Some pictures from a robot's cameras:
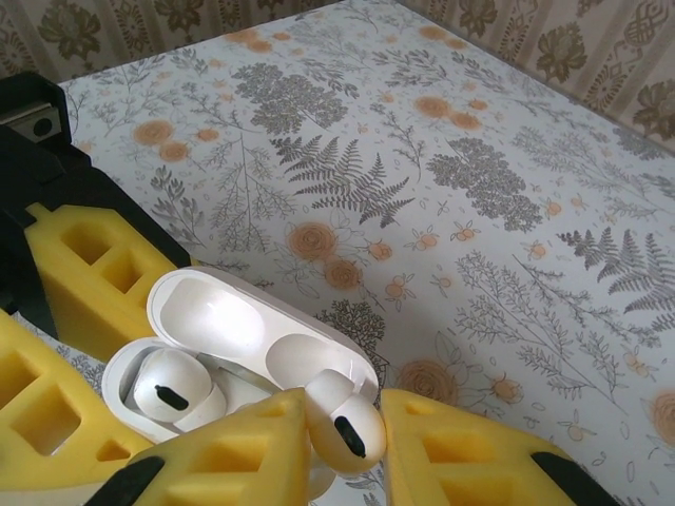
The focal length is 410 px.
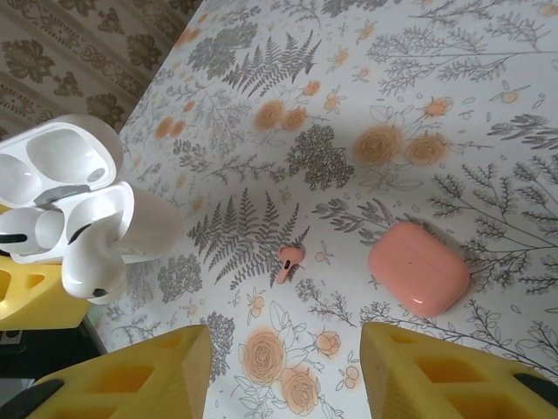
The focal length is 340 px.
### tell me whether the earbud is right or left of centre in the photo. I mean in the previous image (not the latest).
left

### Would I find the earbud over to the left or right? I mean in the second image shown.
left

